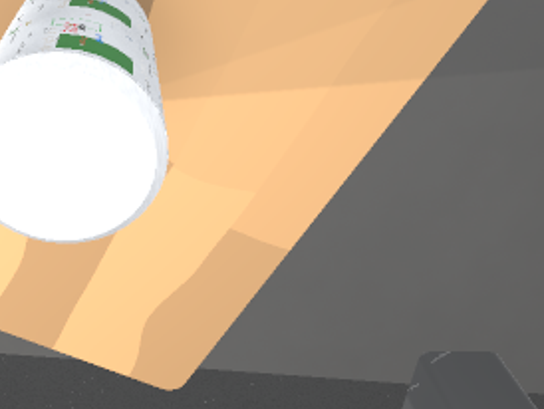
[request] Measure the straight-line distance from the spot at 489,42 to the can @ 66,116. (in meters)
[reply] Around 0.229m.
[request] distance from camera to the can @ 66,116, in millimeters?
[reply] Around 165mm.
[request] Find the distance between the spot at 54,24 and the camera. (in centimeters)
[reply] Around 18.1cm.
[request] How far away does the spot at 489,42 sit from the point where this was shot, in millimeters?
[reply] Around 321mm.
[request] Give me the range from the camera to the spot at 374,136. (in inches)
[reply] Around 13.2in.
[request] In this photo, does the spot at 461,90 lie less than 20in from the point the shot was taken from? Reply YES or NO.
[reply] YES.
